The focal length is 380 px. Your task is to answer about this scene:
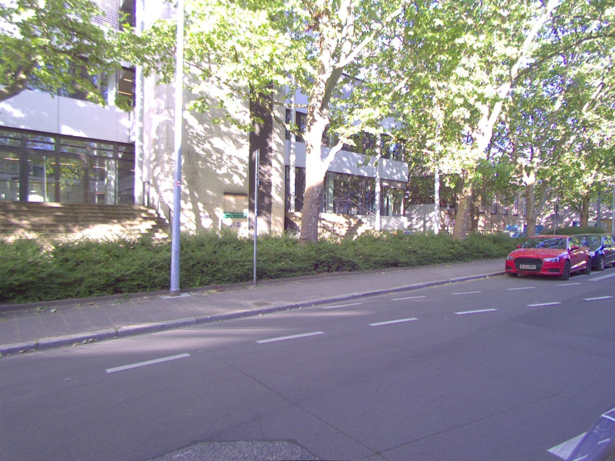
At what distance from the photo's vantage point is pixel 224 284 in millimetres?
8934

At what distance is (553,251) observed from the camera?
1211 centimetres

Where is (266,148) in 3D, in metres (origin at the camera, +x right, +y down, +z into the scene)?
(-2.06, -4.00, 19.17)

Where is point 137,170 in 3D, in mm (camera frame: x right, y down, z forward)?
(-7224, -2434, 16140)

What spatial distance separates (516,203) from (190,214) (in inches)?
2097

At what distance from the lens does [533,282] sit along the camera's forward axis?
36.1ft

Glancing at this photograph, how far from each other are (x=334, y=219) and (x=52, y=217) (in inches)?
547

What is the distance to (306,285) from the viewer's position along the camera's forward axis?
9469mm

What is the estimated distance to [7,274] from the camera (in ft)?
21.5

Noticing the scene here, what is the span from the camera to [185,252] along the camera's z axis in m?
9.35

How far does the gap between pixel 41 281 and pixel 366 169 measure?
2675 cm

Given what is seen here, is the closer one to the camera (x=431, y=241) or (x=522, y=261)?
(x=522, y=261)

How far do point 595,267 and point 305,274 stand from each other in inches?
513

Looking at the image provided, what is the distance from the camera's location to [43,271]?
7023 mm

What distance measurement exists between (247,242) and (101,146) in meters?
15.4

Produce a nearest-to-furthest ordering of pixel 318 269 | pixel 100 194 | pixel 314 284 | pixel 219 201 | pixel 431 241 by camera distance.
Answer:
pixel 314 284
pixel 318 269
pixel 431 241
pixel 219 201
pixel 100 194

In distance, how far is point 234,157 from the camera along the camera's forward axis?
709 inches

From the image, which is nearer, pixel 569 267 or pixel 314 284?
pixel 314 284

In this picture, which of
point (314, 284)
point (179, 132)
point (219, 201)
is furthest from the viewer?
point (219, 201)

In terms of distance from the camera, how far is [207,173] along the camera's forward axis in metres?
17.2

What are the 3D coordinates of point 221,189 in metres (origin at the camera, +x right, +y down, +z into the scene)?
(-3.95, -1.83, 17.63)

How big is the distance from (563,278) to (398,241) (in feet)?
17.9

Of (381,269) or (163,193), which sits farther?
(163,193)
